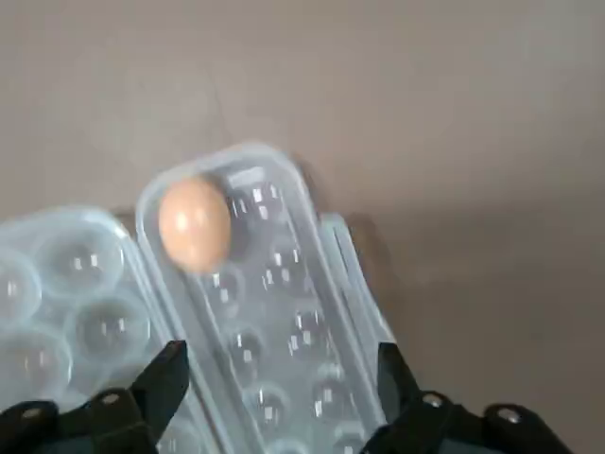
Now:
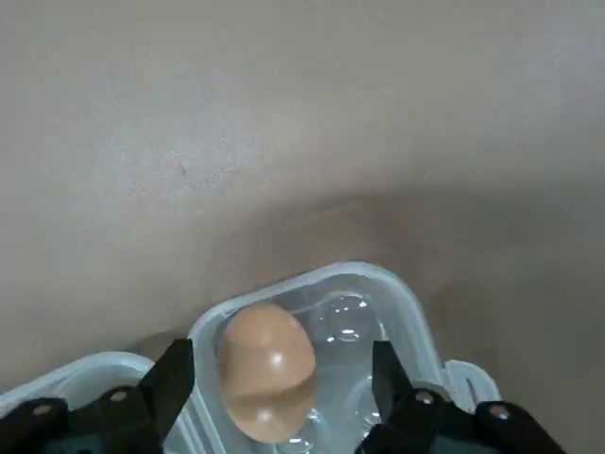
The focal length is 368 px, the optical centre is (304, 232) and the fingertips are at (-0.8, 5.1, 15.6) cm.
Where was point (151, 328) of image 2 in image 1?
[113, 201]
